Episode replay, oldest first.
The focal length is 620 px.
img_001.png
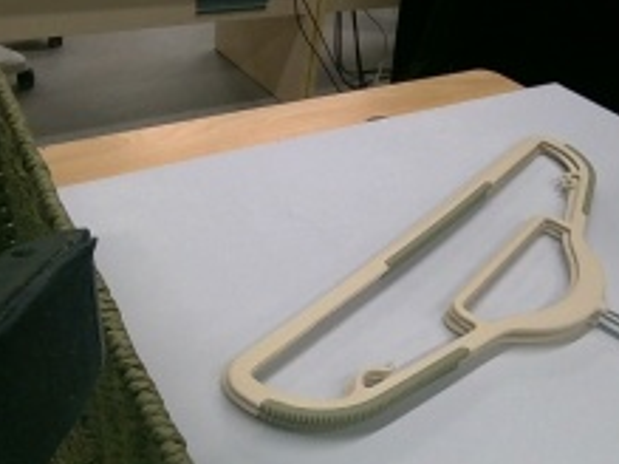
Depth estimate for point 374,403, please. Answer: 32.0 centimetres
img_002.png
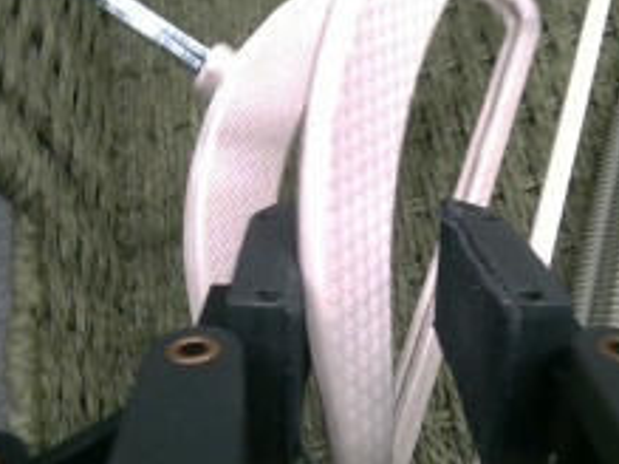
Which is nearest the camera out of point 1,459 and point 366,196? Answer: point 1,459
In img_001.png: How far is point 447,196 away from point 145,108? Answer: 150.5 centimetres
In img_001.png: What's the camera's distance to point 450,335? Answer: 37.2 centimetres
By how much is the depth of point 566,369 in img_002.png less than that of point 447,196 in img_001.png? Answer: 41.4 centimetres
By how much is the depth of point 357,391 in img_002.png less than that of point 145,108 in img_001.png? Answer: 174.1 centimetres
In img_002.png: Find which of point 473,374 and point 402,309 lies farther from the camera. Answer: point 402,309
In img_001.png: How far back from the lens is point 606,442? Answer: 32.2 centimetres
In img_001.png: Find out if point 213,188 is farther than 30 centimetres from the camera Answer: yes
